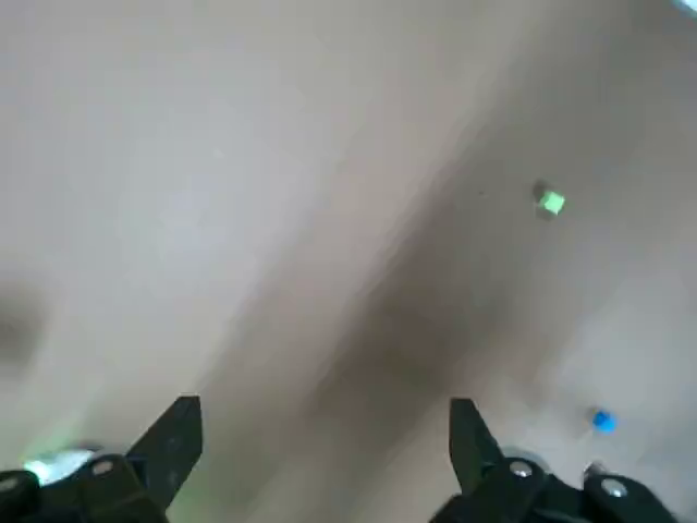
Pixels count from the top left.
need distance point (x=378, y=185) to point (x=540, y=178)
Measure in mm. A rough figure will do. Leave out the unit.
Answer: 219
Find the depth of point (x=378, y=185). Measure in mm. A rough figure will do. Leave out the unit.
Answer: 572
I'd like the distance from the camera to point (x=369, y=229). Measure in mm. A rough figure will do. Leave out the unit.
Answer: 586
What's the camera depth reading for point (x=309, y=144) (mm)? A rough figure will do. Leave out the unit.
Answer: 559
